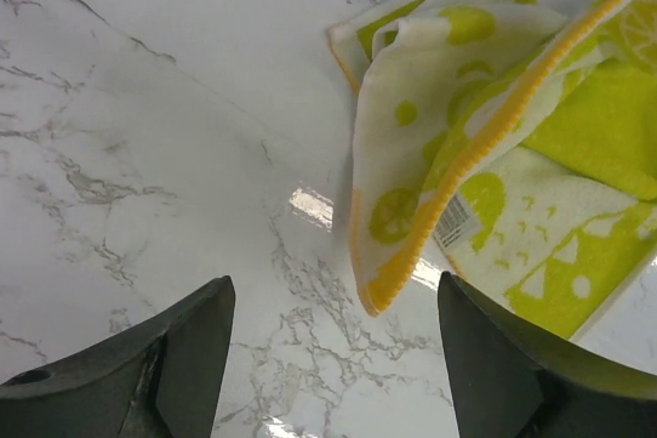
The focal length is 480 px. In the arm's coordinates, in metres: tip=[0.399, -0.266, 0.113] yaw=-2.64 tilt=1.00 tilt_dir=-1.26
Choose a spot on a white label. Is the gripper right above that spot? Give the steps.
White label: pixel (456, 219)
Where the gripper would land: (281, 282)
Offset right in the picture: about 0.102 m
Offset up in the picture: about 0.036 m
Picture right, in the arm's axes = (cos(yaw), sin(yaw)) = (cos(-2.64), sin(-2.64)) = (-0.877, -0.481)
Picture up, in the arm's axes = (-sin(yaw), cos(yaw)) = (0.481, -0.877)
Move = offset right * picture right + offset up * picture up = 0.102 * (-0.877, -0.481) + 0.036 * (0.481, -0.877) = (-0.072, -0.081) m
New position = tip + move = (0.399, -0.266) + (-0.072, -0.081) = (0.327, -0.347) m
Length of the move = sqrt((-0.072)^2 + (-0.081)^2) = 0.108 m
Lined up (within 0.02 m)? 0.108 >= 0.02, so no
